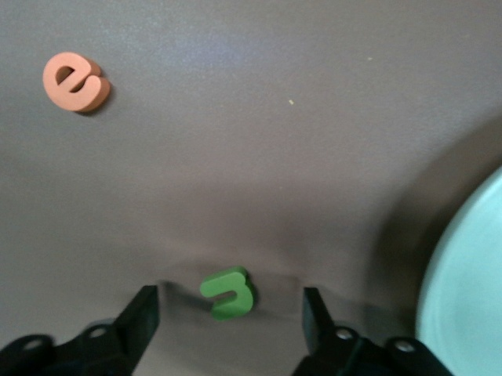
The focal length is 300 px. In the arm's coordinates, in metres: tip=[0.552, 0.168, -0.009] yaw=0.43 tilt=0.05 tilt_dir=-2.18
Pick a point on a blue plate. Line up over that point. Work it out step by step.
Blue plate: pixel (459, 324)
Spot straight below the gripper: (232, 299)
Offset right in the picture ≈ 0.113 m
Offset up in the picture ≈ -0.007 m
Picture right, in the arm's axes = (cos(yaw), sin(yaw)) = (cos(0.43), sin(0.43)) = (0.909, 0.417)
Picture up, in the arm's axes = (-sin(yaw), cos(yaw)) = (-0.417, 0.909)
Move = offset right * picture right + offset up * picture up = 0.113 * (0.909, 0.417) + (-0.007) * (-0.417, 0.909) = (0.106, 0.041) m
Target = tip + move = (0.552, 0.168) + (0.106, 0.041) = (0.658, 0.209) m
Distance to move = sqrt(0.106^2 + 0.041^2) = 0.114 m
Lined up before the move (within 0.02 m)? 0.114 >= 0.02, so no
